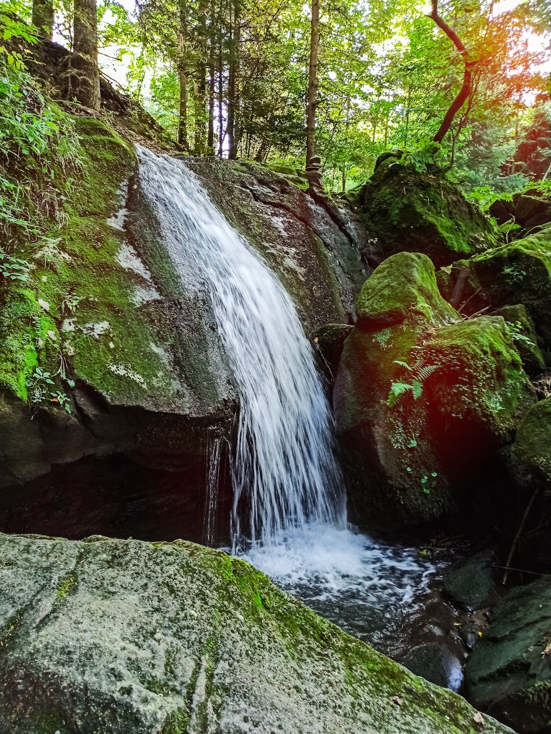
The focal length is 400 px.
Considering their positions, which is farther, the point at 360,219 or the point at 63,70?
the point at 360,219

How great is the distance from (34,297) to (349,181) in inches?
985

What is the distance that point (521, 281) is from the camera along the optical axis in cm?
700

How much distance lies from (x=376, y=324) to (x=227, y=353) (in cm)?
198

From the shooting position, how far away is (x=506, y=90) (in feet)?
27.9

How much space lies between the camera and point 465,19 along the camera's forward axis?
323 inches

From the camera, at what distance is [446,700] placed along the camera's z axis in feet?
5.42

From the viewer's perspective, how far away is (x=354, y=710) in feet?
4.75

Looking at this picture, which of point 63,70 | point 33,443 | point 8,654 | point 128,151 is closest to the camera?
point 8,654

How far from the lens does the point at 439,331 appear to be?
16.4 feet

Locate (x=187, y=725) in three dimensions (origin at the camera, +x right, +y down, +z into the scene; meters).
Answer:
(-0.27, 1.11, 1.22)

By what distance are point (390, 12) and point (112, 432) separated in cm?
1247

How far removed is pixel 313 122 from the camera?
30.2 feet

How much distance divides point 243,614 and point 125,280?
3.63m

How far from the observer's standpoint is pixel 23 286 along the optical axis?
3.48 m

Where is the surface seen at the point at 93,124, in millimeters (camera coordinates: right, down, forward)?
(-2555, -3406, 5551)

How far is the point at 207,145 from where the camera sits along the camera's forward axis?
11.9 m

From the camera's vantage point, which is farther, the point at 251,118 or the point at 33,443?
the point at 251,118

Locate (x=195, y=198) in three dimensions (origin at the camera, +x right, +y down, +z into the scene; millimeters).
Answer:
(-1332, -2824, 6633)

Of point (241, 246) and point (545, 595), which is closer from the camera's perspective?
point (545, 595)

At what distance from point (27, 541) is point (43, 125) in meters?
4.13

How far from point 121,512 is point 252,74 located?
11131mm

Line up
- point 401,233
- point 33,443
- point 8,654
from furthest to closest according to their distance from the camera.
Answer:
1. point 401,233
2. point 33,443
3. point 8,654
